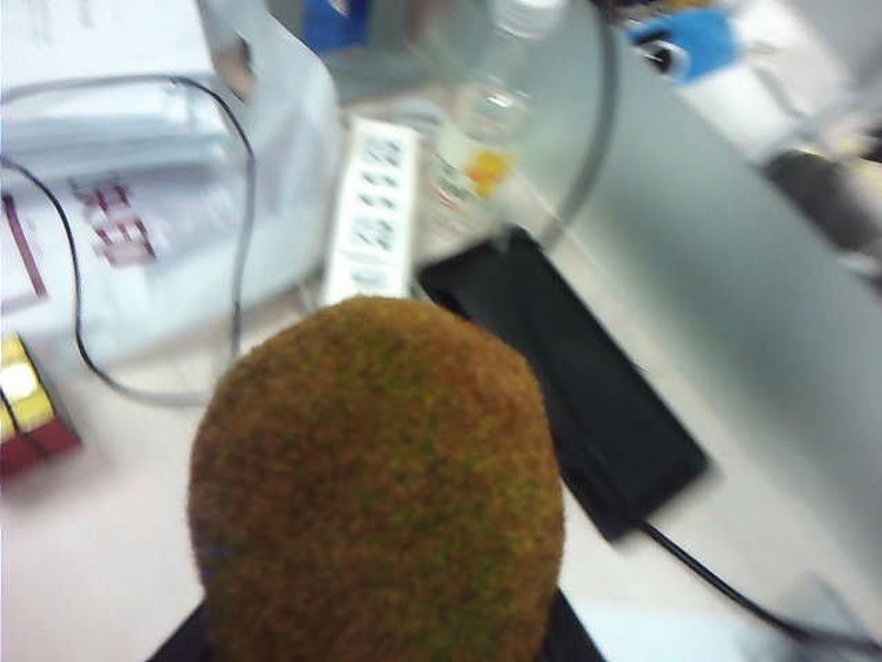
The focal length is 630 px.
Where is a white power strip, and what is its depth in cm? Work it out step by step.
Pixel: (368, 258)
Edge pixels: (337, 210), (412, 220)
Size in pixels = √((412 − 337)² + (220 − 210)²) = 76 px
Physical size ≈ 5.6 cm
Depth = focal length × physical size ÷ size in pixels = 630 × 5.6 ÷ 76 = 46.4 cm
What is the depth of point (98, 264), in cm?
40.9
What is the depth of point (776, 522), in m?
0.47
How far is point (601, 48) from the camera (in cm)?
44.8
